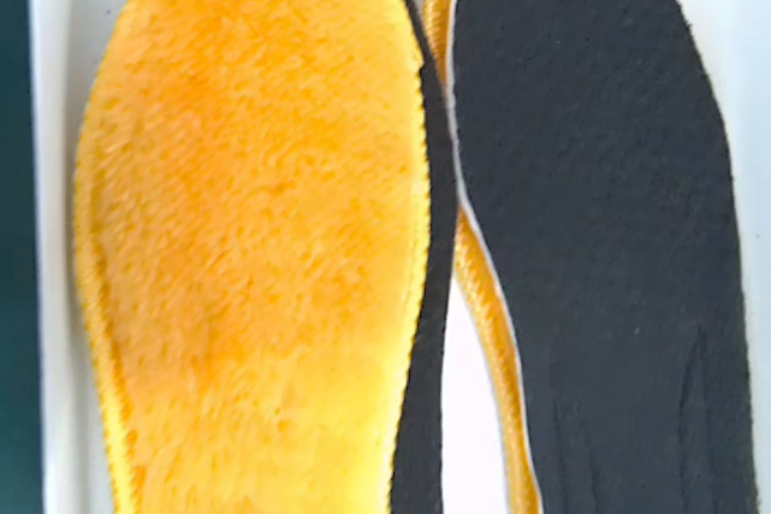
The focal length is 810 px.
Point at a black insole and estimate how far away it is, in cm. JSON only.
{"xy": [581, 95], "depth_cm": 20.5}
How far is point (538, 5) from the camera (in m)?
0.204
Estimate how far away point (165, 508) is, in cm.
16.3
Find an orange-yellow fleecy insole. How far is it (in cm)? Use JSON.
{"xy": [253, 190], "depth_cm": 17.3}
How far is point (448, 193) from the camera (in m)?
0.192
